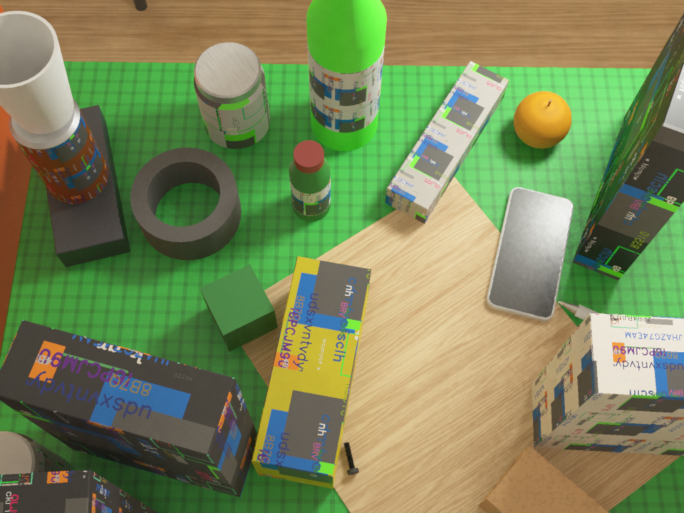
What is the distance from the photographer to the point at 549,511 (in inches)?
30.73

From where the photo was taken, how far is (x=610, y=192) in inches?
33.14

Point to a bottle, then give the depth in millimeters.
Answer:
(310, 182), 868 millimeters

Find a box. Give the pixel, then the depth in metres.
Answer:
(131, 407), 0.637 metres

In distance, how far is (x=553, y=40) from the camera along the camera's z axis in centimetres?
198.0

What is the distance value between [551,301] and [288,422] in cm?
30.8

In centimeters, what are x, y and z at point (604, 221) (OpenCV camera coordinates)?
(25.1, -3.3, 83.1)

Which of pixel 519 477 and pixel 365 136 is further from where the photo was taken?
pixel 365 136

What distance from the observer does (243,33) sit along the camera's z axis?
6.494ft

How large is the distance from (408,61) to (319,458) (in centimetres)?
134.5

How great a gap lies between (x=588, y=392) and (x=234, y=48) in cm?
50.1

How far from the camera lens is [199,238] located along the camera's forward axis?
88.5 cm

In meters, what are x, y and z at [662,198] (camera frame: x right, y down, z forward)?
(0.280, -0.051, 0.758)

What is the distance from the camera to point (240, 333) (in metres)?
0.85

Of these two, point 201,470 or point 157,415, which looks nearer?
point 157,415

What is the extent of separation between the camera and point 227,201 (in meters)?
0.90

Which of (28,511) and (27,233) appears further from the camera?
(27,233)

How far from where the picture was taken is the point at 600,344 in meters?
0.67

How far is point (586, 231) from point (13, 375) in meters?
0.58
